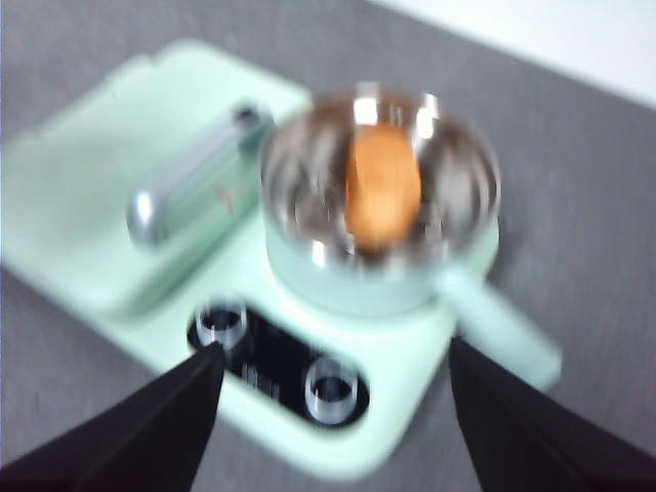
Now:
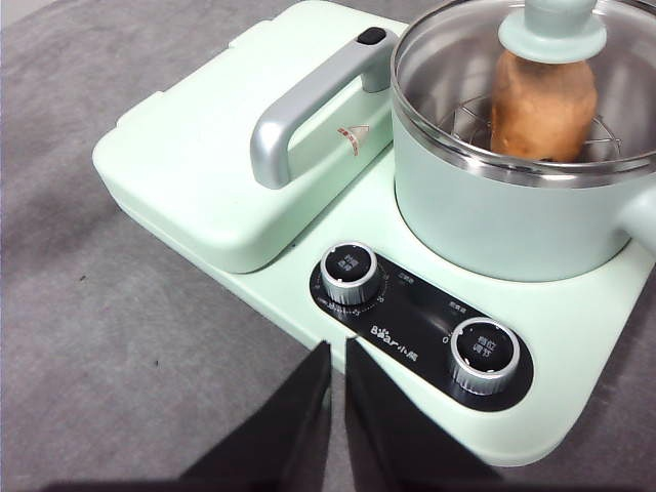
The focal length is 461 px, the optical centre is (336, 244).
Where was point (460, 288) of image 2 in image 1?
[317, 329]
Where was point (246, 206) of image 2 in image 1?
[125, 262]
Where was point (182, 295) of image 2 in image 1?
[61, 334]
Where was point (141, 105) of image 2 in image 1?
[14, 145]
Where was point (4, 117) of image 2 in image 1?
out of view
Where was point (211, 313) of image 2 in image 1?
[91, 351]
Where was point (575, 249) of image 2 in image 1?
[400, 303]
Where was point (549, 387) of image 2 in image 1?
[378, 412]
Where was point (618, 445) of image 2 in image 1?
[434, 447]
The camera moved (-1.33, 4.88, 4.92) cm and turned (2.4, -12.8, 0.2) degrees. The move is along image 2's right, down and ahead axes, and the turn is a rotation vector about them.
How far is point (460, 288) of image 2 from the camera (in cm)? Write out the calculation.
In image 1: (317, 329)
Lens distortion: small
With the camera's turn undone = (317, 329) rotated by (-2.4, 12.8, -0.2) degrees = (422, 351)
Shift in y = 351 − 288 = 63 px
Pixels from centre = 351 − 244 = 107 px
Depth = (focal length × move down − pixels from centre × move ahead) ÷ shift = (461 × 4.88 − 107 × 4.92) ÷ 63 = (2249.68 − 526.44) ÷ 63 = 1723.24 ÷ 63 = 27.4 cm
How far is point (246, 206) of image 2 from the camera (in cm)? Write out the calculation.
In image 1: (125, 262)
Lens distortion: small
With the camera's turn undone = (125, 262) rotated by (-2.4, 12.8, -0.2) degrees = (239, 280)
Shift in y = 280 − 206 = 74 px
Pixels from centre = 280 − 244 = 36 px
Depth = (focal length × move down − pixels from centre × move ahead) ÷ shift = (461 × 4.88 − 36 × 4.92) ÷ 74 = (2249.68 − 177.12) ÷ 74 = 2072.56 ÷ 74 = 28.0 cm
